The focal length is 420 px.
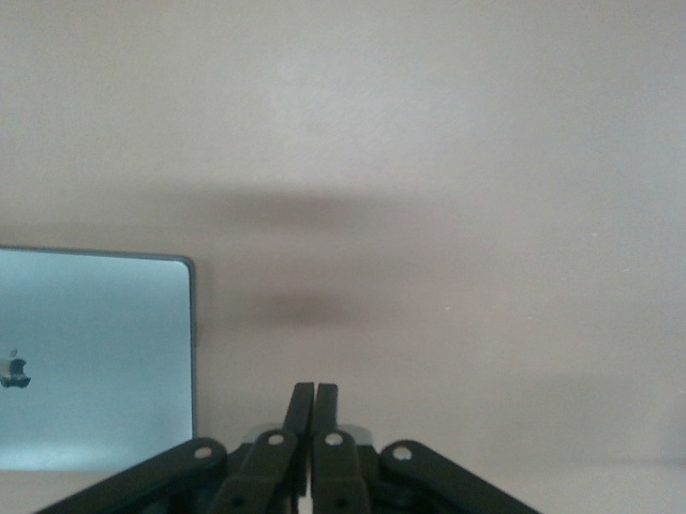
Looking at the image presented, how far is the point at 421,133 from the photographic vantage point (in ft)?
1.12

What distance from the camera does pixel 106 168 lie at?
333 millimetres

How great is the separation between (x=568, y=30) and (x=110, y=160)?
38.3cm

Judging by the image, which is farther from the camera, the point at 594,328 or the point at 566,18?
the point at 594,328

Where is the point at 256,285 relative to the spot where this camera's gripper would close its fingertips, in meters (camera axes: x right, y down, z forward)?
(-0.067, -0.036, 0.201)

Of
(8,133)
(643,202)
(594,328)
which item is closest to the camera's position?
(8,133)

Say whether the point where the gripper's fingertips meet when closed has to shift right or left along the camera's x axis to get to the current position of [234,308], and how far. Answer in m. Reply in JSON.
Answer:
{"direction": "left", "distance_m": 0.088}

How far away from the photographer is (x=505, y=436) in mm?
420

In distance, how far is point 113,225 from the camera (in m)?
0.34

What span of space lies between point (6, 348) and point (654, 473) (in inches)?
25.64

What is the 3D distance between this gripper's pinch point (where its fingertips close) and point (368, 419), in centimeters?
26.2

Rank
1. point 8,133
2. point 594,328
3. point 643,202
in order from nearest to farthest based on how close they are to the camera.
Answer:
point 8,133 → point 643,202 → point 594,328

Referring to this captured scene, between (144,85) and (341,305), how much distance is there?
241 millimetres

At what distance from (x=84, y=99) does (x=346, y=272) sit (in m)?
0.25

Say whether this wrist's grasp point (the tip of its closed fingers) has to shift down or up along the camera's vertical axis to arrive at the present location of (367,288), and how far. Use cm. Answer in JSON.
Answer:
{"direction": "up", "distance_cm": 3.3}

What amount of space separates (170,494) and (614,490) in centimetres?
52.3

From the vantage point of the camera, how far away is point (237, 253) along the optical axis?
0.36 metres

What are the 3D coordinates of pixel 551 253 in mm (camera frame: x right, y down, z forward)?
(187, -5, 376)

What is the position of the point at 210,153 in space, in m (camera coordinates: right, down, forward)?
(-0.110, -0.085, 0.336)

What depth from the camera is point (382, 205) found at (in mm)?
355

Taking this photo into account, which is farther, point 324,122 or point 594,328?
point 594,328

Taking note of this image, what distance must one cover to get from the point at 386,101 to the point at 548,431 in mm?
362

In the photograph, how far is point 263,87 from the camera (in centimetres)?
32.6

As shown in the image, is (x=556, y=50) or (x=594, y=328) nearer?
(x=556, y=50)

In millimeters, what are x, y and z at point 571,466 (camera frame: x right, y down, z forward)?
(240, 220, 435)

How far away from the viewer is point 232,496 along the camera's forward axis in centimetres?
8.7

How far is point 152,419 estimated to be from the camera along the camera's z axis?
381mm
